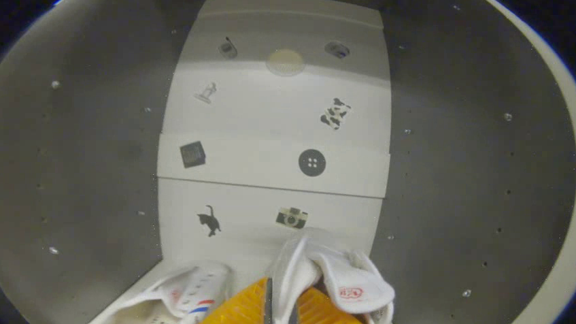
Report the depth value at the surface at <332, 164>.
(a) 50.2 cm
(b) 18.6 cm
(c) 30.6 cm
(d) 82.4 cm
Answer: (c) 30.6 cm
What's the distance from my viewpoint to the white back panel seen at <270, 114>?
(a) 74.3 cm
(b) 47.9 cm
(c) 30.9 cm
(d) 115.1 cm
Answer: (c) 30.9 cm
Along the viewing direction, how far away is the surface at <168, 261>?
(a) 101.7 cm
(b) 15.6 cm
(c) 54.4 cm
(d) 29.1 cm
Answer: (d) 29.1 cm
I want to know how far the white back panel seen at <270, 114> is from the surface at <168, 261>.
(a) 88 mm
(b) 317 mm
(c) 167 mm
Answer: (b) 317 mm
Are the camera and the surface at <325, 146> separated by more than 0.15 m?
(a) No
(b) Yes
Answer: (b) Yes
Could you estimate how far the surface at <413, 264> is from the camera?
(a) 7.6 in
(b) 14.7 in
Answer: (a) 7.6 in
